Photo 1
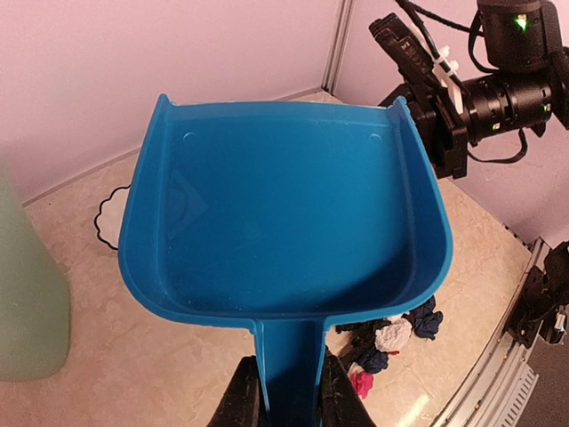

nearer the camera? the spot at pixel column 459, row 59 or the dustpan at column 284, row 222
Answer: the dustpan at column 284, row 222
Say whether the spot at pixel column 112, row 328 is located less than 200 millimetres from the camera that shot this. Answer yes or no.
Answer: no
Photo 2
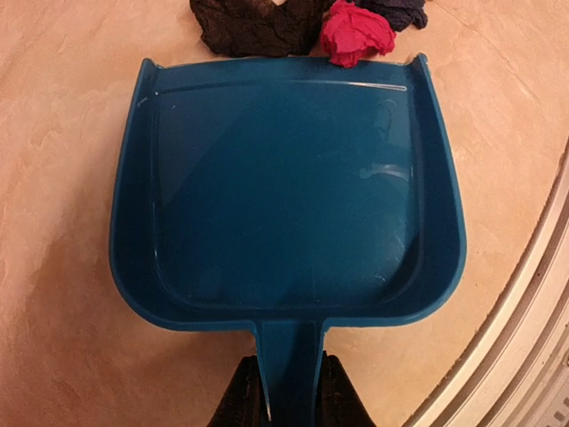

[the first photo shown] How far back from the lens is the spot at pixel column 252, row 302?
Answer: Roughly 108 millimetres.
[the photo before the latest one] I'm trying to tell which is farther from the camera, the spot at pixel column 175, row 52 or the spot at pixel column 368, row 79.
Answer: It would be the spot at pixel column 368, row 79.
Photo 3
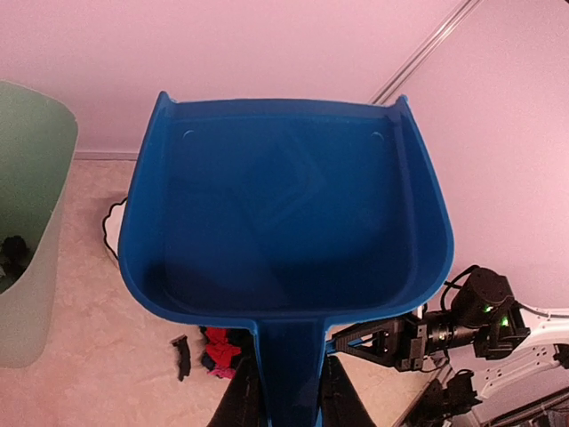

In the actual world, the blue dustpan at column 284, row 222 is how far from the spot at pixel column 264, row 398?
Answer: About 69 millimetres, straight-line.
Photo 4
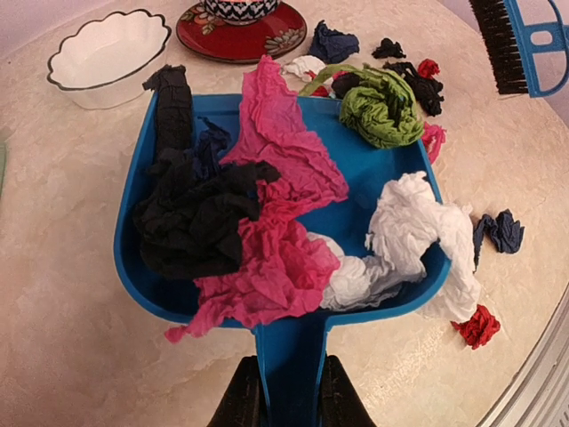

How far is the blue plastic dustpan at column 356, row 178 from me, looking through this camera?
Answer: Roughly 132 millimetres.
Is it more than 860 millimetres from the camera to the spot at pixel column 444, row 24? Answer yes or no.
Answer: no
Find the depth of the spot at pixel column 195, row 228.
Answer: The depth is 82 millimetres.
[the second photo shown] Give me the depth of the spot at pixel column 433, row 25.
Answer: It's roughly 130 millimetres from the lens.
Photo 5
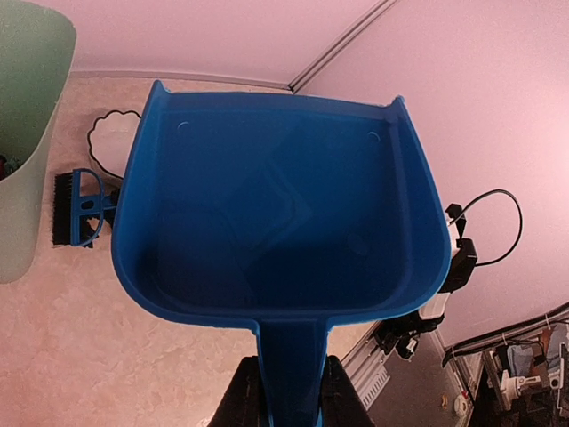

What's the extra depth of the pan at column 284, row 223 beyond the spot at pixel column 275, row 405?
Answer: 53 millimetres more distance.
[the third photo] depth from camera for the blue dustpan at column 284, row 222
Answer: About 124 millimetres from the camera.
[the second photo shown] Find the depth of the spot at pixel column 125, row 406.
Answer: Around 121 millimetres.
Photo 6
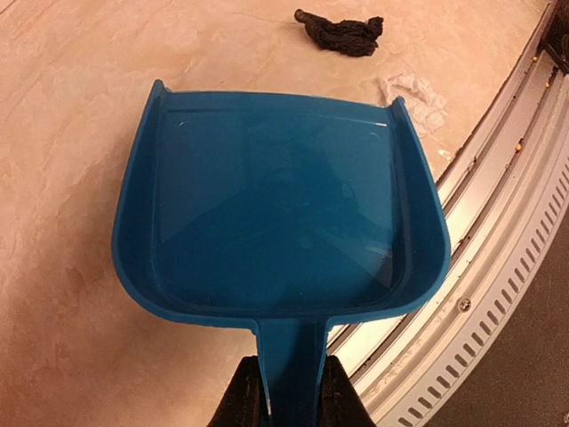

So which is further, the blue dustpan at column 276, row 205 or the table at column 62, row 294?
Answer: The table is the farther one.
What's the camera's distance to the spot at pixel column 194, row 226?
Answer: Close to 116 millimetres.
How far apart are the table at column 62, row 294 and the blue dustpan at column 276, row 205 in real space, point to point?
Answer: About 182 millimetres apart.
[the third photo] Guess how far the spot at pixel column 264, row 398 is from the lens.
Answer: 70 millimetres or so.
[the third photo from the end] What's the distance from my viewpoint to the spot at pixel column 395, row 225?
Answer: Somewhere near 98 millimetres.
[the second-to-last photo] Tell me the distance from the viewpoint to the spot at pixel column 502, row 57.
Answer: Looks like 598 millimetres.
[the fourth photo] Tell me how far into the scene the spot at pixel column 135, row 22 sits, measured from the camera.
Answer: Approximately 296 millimetres.
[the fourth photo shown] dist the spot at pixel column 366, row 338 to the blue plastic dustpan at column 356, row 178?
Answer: Looks like 146 millimetres.
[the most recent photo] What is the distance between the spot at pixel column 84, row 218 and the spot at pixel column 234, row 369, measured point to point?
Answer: Roughly 147 millimetres.
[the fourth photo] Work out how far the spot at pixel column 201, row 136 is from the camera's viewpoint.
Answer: Close to 125 millimetres.
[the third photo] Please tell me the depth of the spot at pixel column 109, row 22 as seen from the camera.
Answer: Estimated at 352 millimetres.
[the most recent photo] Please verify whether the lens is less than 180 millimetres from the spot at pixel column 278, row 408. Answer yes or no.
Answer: yes
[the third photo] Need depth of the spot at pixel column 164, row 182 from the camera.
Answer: Approximately 129 millimetres.
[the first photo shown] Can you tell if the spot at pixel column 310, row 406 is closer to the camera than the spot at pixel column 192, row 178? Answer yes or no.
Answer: yes
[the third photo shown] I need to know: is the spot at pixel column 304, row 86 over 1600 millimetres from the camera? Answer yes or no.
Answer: no
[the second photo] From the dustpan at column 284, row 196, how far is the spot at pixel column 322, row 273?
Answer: The distance is about 32 millimetres.
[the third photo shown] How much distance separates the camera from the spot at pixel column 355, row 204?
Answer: Roughly 127 millimetres from the viewpoint.
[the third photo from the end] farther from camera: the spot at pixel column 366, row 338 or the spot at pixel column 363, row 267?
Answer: Farther: the spot at pixel column 366, row 338
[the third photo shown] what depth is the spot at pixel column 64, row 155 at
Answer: Approximately 237 millimetres.
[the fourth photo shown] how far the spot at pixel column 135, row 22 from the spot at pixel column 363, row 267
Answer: I'd say 375 millimetres.
